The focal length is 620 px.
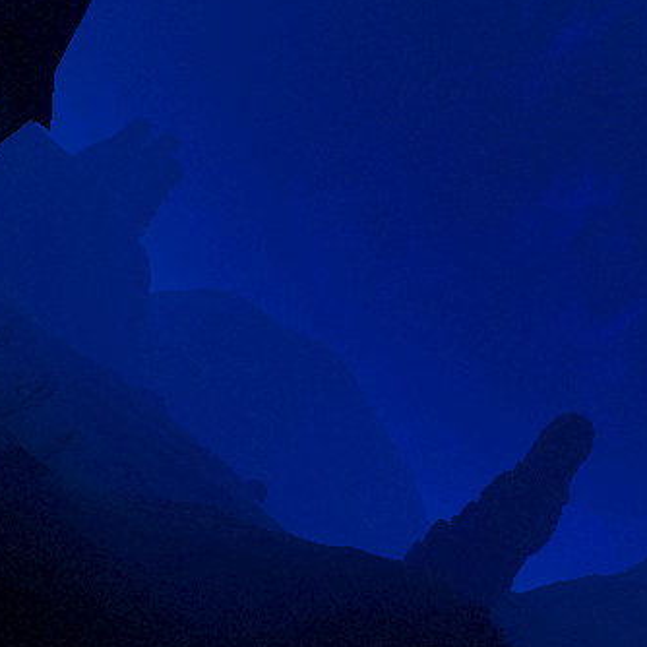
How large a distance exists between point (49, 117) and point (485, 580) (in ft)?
191

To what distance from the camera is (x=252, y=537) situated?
60.8 m

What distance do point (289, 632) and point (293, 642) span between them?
1.85m

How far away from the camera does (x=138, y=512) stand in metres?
58.8

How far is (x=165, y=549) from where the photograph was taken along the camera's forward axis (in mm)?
53047

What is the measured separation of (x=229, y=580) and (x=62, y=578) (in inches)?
840

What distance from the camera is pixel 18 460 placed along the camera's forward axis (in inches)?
1877

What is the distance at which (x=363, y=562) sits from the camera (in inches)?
2076

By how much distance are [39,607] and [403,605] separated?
90.5ft

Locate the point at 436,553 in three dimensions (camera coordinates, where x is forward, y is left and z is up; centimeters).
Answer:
(6438, -1257, -2550)

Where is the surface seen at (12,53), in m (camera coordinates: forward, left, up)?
(22.36, 9.85, 8.40)

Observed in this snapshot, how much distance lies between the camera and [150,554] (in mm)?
50910

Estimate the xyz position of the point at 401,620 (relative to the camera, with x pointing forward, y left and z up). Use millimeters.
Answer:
(37437, -5116, -19348)

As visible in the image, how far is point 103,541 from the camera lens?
4777cm

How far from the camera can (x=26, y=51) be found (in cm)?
2303

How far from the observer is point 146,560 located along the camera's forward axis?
4961cm

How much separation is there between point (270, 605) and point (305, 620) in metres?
6.42

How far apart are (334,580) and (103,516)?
20644 mm
